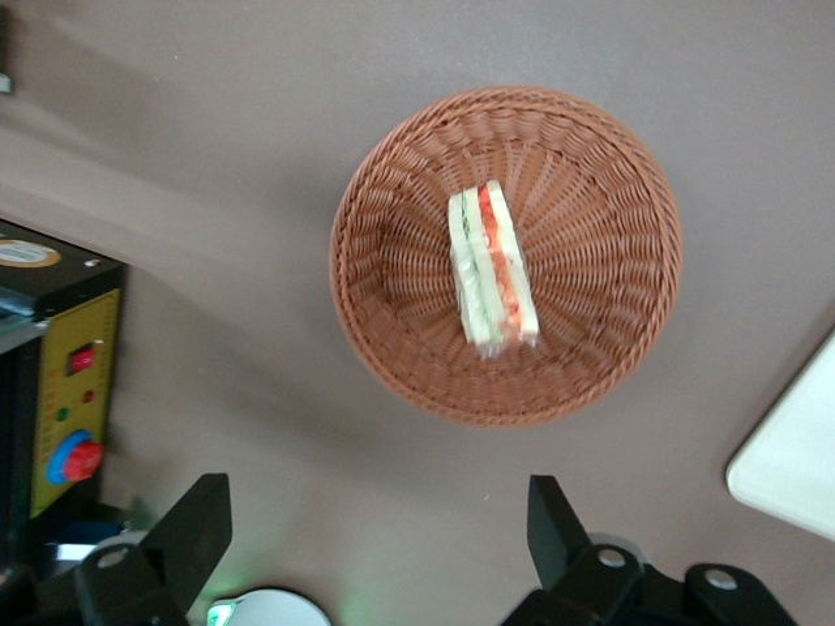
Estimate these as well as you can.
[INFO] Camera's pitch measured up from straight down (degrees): 20°
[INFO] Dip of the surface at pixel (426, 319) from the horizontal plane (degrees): 6°
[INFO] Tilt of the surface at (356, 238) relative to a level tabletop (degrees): 67°
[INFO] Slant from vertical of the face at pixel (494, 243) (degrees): 42°
